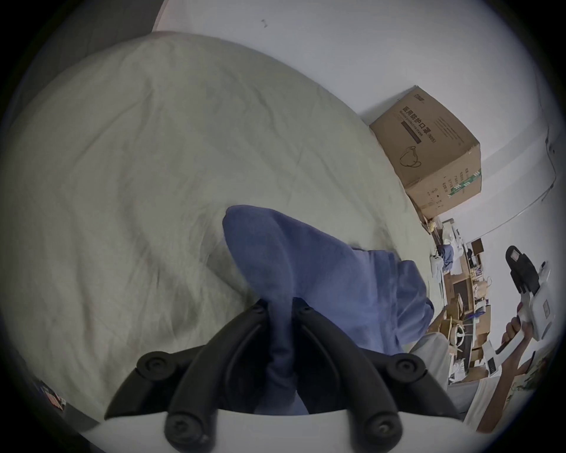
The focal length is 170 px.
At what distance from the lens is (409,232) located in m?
0.43

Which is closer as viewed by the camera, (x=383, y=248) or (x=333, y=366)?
(x=333, y=366)

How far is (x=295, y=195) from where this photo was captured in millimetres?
198

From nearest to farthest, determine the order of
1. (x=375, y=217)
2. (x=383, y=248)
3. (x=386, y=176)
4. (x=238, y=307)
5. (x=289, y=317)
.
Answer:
1. (x=289, y=317)
2. (x=238, y=307)
3. (x=383, y=248)
4. (x=375, y=217)
5. (x=386, y=176)

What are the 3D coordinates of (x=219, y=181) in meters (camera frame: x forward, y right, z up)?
(0.149, -0.061, 0.043)

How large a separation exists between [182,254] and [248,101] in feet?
0.89

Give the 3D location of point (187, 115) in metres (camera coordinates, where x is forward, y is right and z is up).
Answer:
(0.156, -0.119, 0.140)

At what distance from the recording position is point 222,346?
0.182 feet

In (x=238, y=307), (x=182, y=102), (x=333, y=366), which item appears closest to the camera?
(x=333, y=366)

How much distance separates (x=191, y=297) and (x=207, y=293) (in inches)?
0.49

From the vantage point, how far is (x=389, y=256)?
0.24 m

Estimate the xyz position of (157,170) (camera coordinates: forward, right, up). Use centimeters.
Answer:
(11.8, -11.3, 5.1)

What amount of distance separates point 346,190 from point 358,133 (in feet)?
1.53

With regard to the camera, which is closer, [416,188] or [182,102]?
[182,102]

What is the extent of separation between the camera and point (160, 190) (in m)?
0.11

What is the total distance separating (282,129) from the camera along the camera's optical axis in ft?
0.81

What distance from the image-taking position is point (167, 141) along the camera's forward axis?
0.430 ft

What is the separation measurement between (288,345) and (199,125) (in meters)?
0.23

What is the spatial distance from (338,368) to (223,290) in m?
0.10

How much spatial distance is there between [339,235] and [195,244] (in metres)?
0.17

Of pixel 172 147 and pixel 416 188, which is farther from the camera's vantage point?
pixel 416 188

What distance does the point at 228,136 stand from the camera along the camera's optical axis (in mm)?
178

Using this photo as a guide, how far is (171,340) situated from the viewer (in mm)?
80
